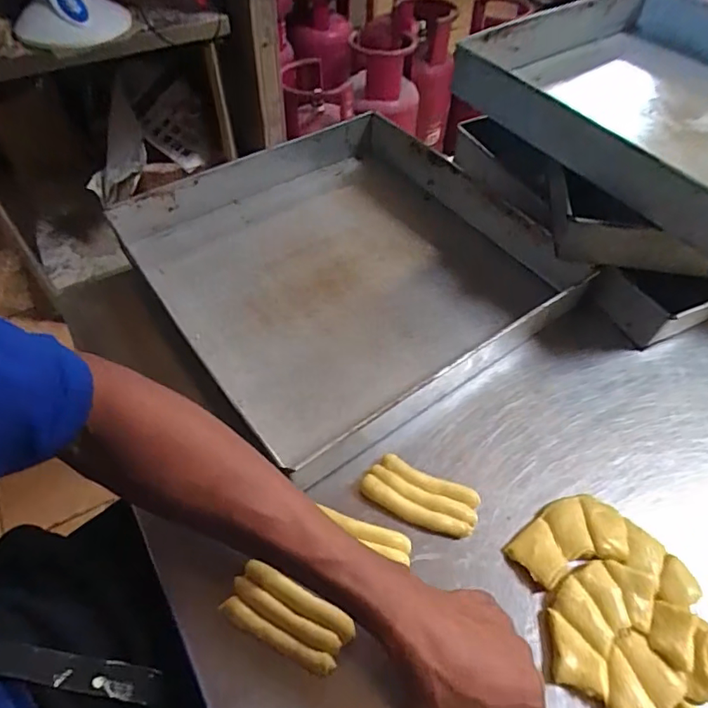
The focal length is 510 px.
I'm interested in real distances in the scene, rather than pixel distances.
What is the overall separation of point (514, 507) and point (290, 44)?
2.469 m

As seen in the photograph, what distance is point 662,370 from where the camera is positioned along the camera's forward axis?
55.6cm

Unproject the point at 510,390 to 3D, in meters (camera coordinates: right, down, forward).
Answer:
(0.162, 0.038, 0.529)

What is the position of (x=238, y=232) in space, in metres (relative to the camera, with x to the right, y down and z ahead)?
(-0.154, -0.162, 0.674)

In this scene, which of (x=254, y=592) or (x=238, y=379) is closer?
(x=254, y=592)

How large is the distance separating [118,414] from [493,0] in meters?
2.354

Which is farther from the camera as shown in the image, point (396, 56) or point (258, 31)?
point (396, 56)

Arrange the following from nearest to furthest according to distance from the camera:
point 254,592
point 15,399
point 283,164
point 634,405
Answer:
point 15,399 → point 254,592 → point 634,405 → point 283,164

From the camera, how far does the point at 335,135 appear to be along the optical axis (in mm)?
715

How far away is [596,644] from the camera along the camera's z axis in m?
0.379

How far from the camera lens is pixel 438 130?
1.941 m

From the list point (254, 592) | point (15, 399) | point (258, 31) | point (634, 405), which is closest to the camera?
point (15, 399)

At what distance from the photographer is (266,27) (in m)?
1.264

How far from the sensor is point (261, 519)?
0.316 meters

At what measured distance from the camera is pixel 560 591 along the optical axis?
0.403 m

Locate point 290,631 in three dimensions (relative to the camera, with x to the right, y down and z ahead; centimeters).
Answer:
(-4.8, 20.7, 38.2)

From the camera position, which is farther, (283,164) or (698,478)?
(283,164)

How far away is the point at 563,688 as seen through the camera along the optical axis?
0.374 m

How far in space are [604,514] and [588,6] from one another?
0.697 metres

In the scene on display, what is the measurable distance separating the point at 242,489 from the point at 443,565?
20.2 centimetres

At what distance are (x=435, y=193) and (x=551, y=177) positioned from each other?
6.06 inches

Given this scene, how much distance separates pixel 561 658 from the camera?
0.380 m

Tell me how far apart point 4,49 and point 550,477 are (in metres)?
1.391
